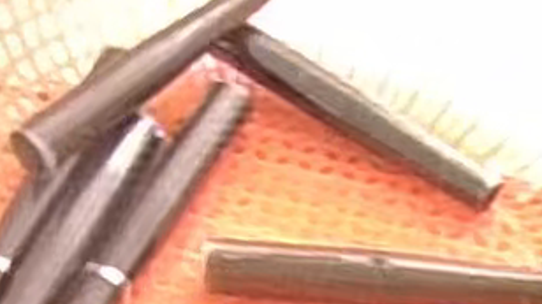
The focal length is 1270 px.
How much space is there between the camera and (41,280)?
49.5 centimetres

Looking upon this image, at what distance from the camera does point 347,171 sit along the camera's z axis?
0.566 m

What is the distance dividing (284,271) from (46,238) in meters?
0.097

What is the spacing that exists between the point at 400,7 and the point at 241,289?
16.8cm

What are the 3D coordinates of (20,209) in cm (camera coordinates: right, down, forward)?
(-10.4, 2.4, 51.8)

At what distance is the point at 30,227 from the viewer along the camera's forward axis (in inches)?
20.23

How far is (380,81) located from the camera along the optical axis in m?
0.604

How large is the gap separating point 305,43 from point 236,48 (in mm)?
36

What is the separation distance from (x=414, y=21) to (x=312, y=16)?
49 millimetres

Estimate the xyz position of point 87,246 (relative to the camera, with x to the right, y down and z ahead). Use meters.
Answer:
(-0.074, 0.038, 0.506)

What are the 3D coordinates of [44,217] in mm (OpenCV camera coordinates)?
(-93, 27, 519)

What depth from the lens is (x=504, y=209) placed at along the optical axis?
1.836ft

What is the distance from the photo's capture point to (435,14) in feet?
1.937

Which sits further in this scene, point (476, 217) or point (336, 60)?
point (336, 60)

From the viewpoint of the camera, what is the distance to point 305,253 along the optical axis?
50.2 cm

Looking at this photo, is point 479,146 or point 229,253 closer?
point 229,253

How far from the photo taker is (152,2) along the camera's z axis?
23.70 inches

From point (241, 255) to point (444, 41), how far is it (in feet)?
0.518

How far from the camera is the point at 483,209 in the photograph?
1.790 feet
